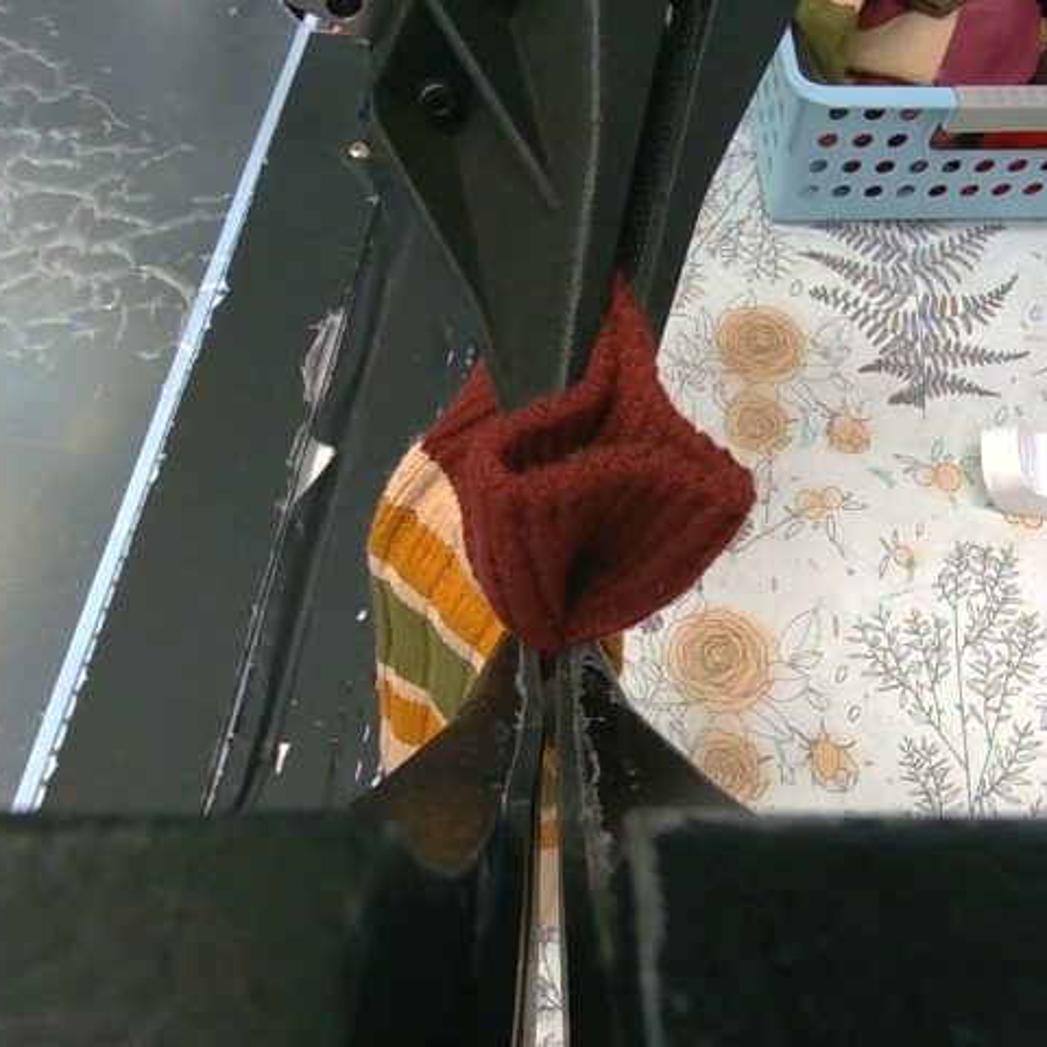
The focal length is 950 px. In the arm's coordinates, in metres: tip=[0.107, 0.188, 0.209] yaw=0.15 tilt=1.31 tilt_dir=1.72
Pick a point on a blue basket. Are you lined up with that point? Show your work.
Blue basket: at (851, 162)
Where the gripper would land if it went straight down: (551, 650)
Gap right in the picture ≈ 0.129 m
Gap up in the picture ≈ 0.270 m
Picture right, in the arm's axes = (cos(yaw), sin(yaw)) = (cos(0.15), sin(0.15)) = (0.989, 0.149)
Picture up, in the arm's axes = (-sin(yaw), cos(yaw)) = (-0.149, 0.989)
Move = gap right × picture right + gap up × picture up = 0.129 × (0.989, 0.149) + 0.270 × (-0.149, 0.989) = (0.087, 0.286) m
Target = tip + move = (0.107, 0.188) + (0.087, 0.286) = (0.194, 0.474) m
Distance to move = √(0.087² + 0.286²) = 0.299 m
Lined up (within 0.02 m)? 0.299 ≥ 0.02, so no
